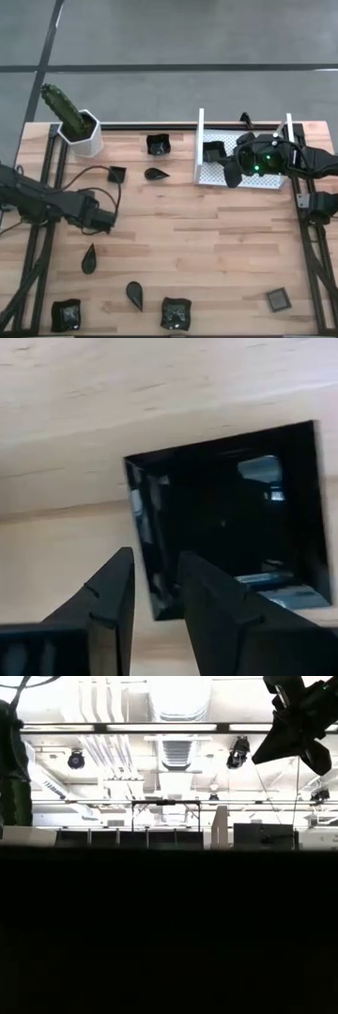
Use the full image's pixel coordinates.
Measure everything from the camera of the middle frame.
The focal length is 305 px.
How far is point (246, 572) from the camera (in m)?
0.120
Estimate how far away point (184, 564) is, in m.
0.095
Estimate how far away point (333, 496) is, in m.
0.112
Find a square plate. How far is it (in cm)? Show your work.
Pixel: (232, 517)
Opposite edges: (137, 530), (323, 513)
Apparent size = √((323 − 137)² + (530 − 513)²) = 187 px
Real size ≈ 6.8 cm
Distance = focal length × real size ÷ apparent size = 305 × 6.8 ÷ 187 = 11.1 cm
